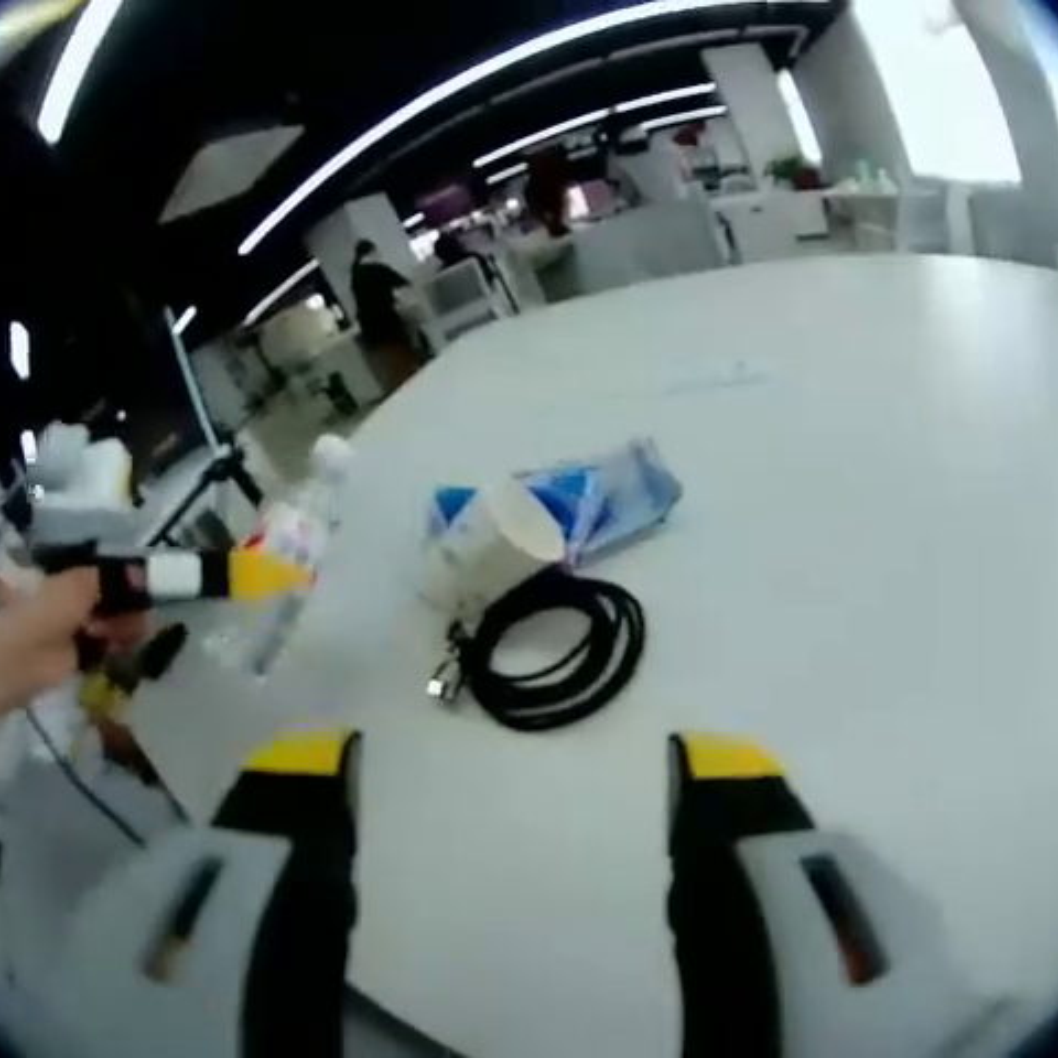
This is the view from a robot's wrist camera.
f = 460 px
The straight-line distance between the white paper cup @ [508, 534] and the bottle @ [296, 527] is 5.4 inches.
The physical width of the white paper cup @ [508, 534] comes out to 2.1 inches.
The longest measurement of the white paper cup @ [508, 534] is around 3.7 inches.
